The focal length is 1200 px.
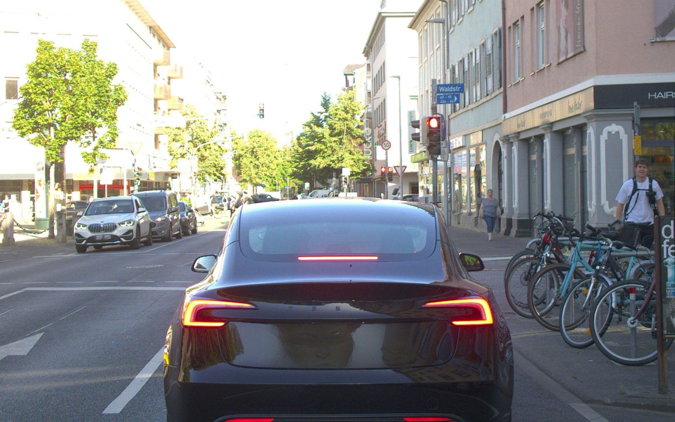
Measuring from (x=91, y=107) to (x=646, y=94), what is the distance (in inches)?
918

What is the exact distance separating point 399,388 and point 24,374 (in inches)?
207

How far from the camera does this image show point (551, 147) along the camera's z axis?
3508 cm

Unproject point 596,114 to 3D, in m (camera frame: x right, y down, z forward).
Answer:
(6.01, -2.11, 27.77)

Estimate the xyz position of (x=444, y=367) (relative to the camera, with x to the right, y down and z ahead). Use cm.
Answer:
(52, 76, 573)

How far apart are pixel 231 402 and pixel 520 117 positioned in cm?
3345

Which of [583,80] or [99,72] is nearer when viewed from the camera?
[583,80]

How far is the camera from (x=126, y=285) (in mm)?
19568

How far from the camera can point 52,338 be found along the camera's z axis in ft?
41.5

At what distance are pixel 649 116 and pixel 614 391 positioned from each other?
1696 centimetres

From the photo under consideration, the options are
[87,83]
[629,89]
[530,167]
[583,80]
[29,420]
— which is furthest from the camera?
[87,83]

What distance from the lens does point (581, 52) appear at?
29.7m

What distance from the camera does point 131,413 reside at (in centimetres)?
828

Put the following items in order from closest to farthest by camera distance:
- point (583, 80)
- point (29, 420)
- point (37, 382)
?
1. point (29, 420)
2. point (37, 382)
3. point (583, 80)

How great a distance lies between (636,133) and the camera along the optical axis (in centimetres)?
2698

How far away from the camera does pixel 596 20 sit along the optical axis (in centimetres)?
2817

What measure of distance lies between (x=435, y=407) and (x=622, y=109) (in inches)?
879

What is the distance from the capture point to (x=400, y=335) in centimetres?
569

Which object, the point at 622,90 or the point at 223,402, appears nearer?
the point at 223,402

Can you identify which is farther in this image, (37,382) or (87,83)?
(87,83)

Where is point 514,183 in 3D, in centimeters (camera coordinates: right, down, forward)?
(584, -76, 3922)

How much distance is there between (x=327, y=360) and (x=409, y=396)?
42 centimetres

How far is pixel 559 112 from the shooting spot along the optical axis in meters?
32.3
